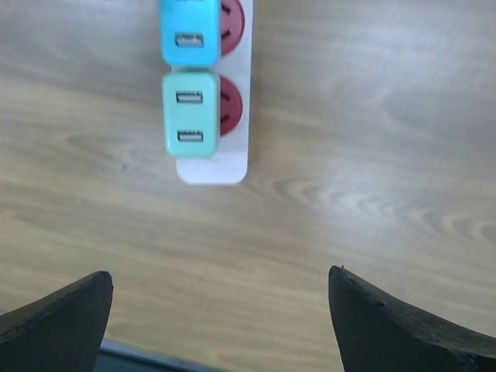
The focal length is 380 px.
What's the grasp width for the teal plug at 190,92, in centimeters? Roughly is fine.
I'd say 3 centimeters.
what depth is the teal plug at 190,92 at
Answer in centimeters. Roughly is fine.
The teal plug at 190,92 sits about 19 centimeters away.
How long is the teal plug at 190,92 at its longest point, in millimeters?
About 42 millimeters, I think.
